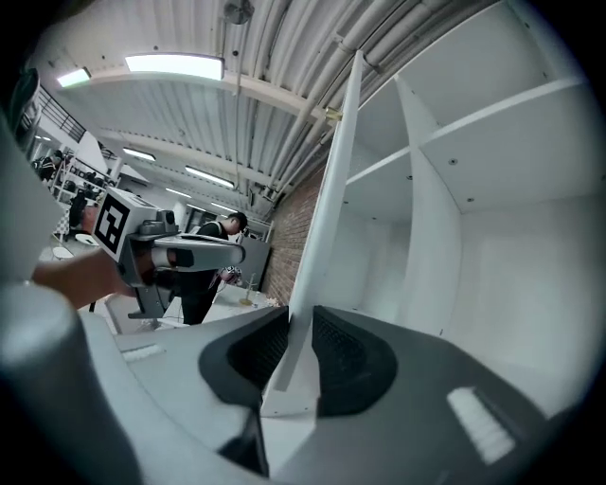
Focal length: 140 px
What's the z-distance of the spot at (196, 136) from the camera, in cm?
209 cm
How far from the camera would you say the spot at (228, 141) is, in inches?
86 in
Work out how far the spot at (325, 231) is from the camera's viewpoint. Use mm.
114 mm
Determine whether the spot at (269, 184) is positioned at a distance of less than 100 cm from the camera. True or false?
False
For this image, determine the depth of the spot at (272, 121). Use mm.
1611 mm
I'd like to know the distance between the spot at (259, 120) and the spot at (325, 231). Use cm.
232 cm
